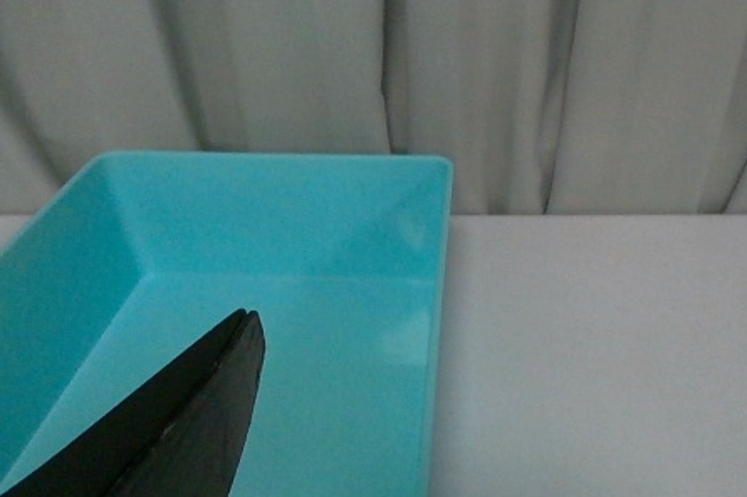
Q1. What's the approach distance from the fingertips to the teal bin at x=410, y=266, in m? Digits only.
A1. 0.30

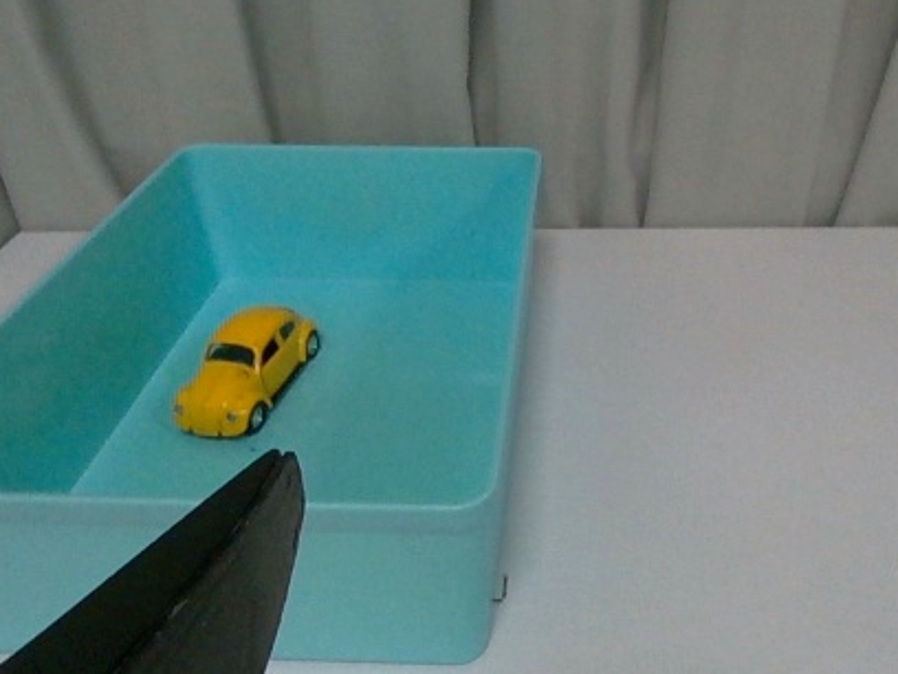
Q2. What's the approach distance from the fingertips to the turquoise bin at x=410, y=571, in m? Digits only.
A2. 0.14

